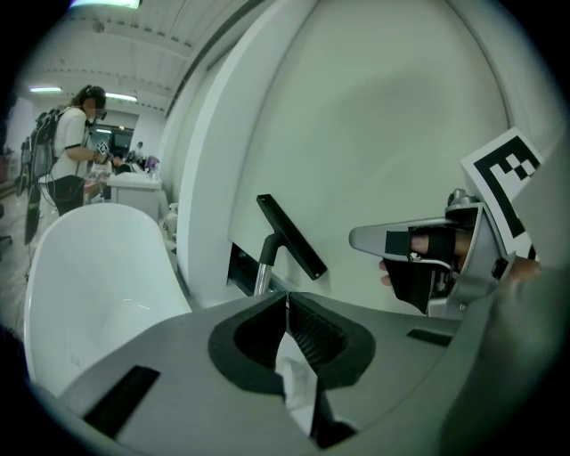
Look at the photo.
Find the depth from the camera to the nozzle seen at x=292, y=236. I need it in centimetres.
Close to 31.5 cm.
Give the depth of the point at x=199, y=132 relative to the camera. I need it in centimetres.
Roughly 36.9 cm from the viewpoint.
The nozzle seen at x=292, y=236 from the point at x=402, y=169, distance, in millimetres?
About 272 mm, straight-line.
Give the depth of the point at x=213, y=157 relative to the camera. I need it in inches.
15.1 in from the camera.
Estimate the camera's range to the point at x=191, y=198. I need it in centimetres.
Somewhere near 38.5 cm.
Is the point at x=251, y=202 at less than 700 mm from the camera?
Yep.
